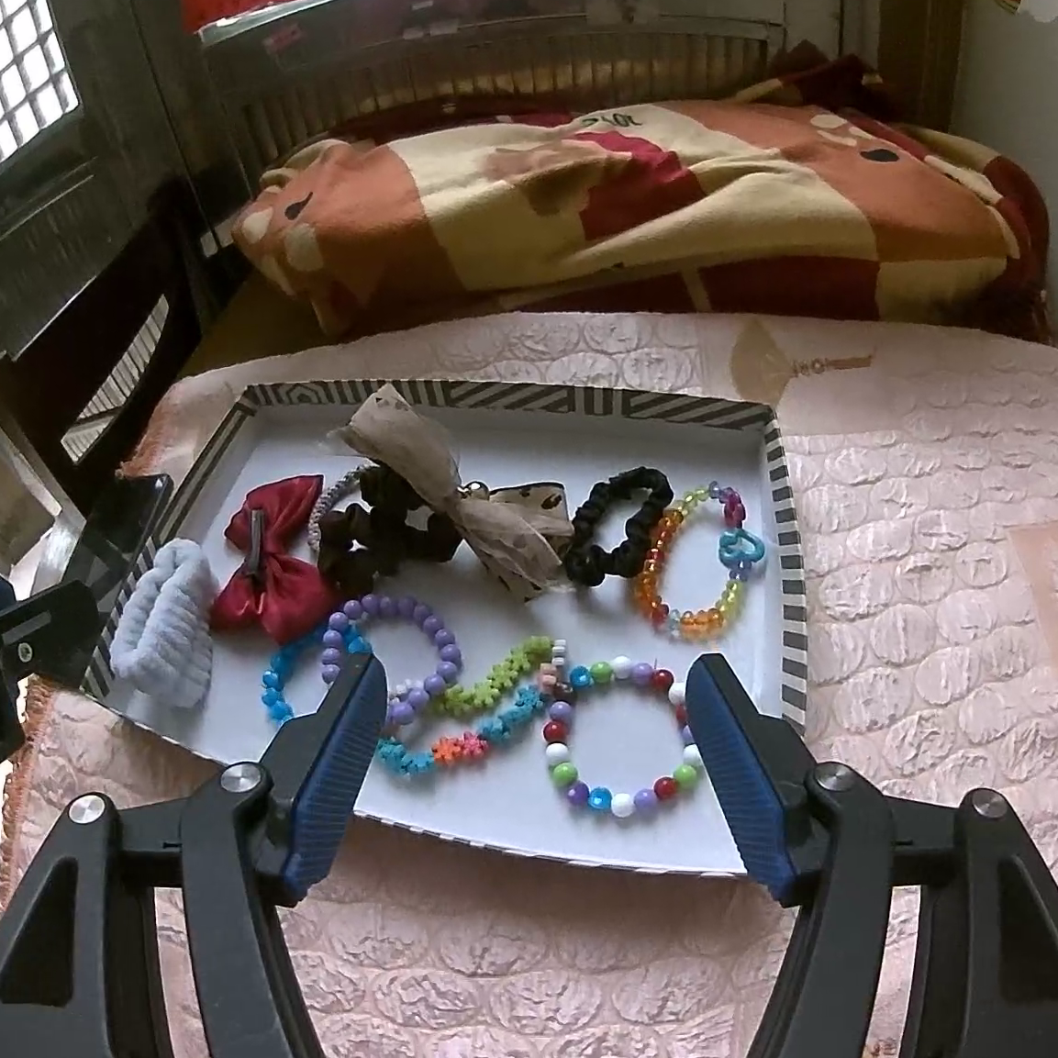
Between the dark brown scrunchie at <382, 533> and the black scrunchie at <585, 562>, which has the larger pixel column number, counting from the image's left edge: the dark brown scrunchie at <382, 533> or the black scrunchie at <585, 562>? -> The black scrunchie.
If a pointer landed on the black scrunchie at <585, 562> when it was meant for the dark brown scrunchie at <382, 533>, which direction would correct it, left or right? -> Left.
